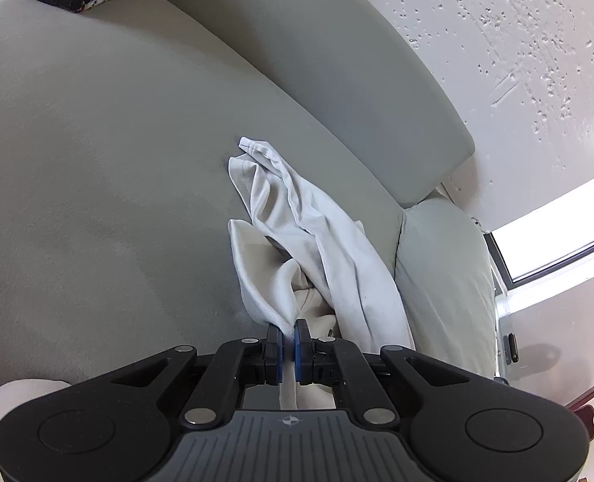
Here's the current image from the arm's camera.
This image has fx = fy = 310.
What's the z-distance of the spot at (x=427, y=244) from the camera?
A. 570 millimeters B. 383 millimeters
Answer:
A. 570 millimeters
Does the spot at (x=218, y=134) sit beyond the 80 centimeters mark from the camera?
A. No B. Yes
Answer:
A. No
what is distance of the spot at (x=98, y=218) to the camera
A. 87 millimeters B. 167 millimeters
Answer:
B. 167 millimeters
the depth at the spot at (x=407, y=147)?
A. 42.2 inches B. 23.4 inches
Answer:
B. 23.4 inches
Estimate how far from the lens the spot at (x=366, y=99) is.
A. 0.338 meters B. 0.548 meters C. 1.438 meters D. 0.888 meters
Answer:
B. 0.548 meters
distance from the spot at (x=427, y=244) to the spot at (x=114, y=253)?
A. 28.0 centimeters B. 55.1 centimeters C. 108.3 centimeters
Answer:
B. 55.1 centimeters
